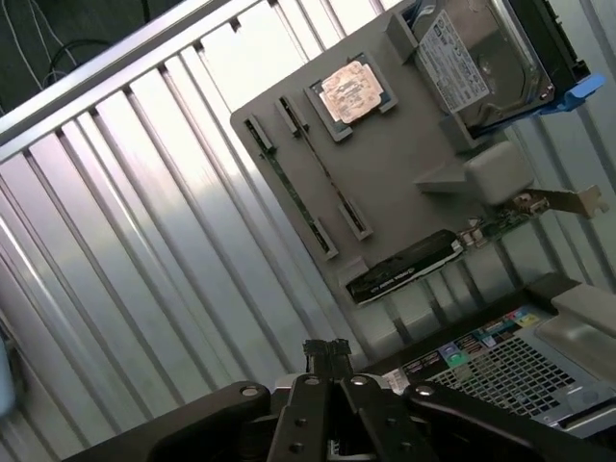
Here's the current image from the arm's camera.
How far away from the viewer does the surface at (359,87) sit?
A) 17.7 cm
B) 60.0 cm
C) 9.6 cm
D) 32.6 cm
D)
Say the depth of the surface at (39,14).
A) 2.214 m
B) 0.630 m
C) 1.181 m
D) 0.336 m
C)
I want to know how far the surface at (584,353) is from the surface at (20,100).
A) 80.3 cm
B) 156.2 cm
B)
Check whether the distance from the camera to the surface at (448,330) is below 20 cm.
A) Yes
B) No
B)
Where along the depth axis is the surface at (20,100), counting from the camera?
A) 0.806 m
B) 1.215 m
B)
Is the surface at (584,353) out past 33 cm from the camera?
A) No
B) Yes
A)
